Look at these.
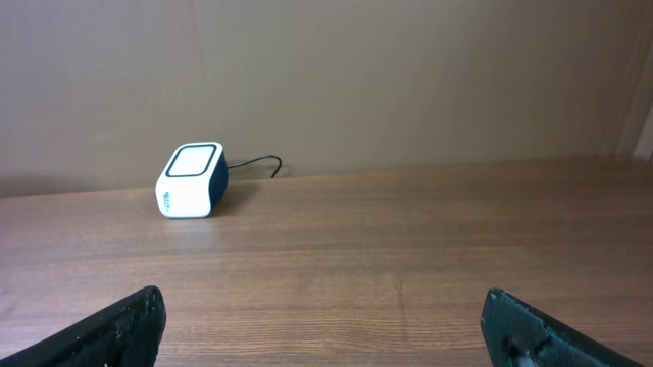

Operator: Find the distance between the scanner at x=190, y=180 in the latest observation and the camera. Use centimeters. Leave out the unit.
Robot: 51.8
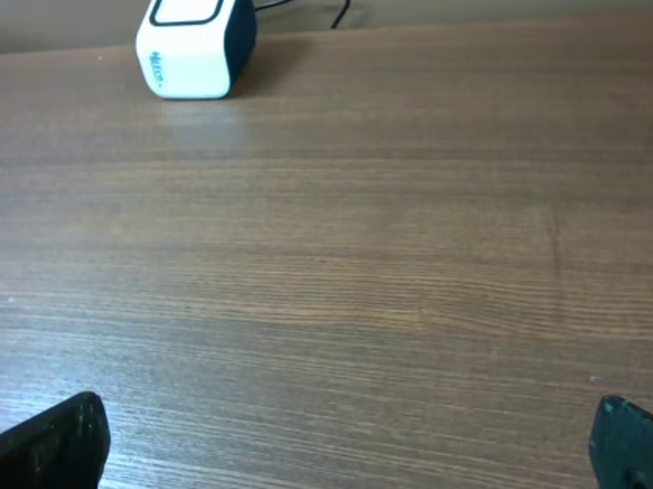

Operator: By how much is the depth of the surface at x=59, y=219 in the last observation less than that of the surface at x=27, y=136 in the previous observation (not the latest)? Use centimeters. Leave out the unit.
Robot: 25.2
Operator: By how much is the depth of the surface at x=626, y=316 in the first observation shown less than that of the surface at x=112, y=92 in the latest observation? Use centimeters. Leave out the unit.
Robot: 23.1
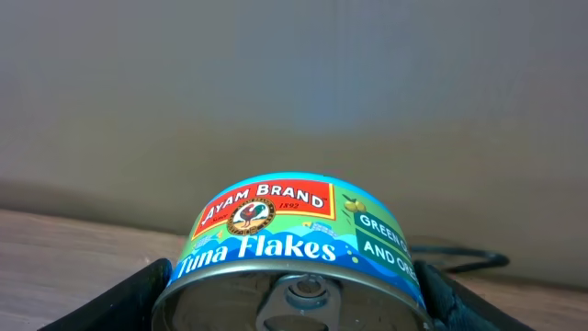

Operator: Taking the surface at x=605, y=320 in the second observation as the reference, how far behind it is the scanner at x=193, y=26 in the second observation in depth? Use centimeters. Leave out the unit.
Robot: 19.4
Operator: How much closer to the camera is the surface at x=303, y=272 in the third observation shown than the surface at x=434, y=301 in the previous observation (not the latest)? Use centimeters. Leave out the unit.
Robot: 22.0
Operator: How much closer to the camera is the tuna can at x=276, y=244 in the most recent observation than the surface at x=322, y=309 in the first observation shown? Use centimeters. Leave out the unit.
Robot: 26.8
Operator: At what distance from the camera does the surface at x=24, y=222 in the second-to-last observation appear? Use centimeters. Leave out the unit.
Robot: 39.9
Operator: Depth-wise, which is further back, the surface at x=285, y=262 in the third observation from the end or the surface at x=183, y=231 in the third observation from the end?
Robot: surface at x=183, y=231 in the third observation from the end
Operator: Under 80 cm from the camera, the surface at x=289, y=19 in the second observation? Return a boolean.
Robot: true
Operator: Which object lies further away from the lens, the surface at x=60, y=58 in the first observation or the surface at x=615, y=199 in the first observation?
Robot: surface at x=60, y=58 in the first observation
